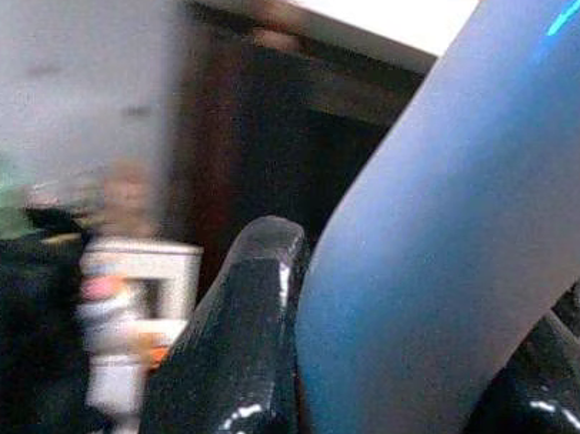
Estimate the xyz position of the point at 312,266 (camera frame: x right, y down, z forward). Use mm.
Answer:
(3, 5, 66)

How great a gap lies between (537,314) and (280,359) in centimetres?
2.7

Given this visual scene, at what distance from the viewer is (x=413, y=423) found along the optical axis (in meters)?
0.06

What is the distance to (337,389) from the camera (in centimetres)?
6.1

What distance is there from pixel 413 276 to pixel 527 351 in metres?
0.02

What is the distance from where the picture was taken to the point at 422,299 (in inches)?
2.25

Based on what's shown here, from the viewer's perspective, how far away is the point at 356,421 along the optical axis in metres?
0.06

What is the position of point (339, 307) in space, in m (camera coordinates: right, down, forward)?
(0.005, 0.009, 0.060)

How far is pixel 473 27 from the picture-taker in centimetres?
6.0

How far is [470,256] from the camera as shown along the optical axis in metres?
0.06

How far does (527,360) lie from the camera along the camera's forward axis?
61 millimetres

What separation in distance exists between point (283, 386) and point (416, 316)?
1.5 cm

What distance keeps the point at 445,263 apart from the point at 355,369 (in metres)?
0.01

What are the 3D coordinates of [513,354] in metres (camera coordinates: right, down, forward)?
(0.024, 0.015, 0.062)

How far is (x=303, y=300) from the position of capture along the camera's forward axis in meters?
0.07

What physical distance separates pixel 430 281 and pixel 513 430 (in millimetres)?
17

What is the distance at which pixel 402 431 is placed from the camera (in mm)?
62
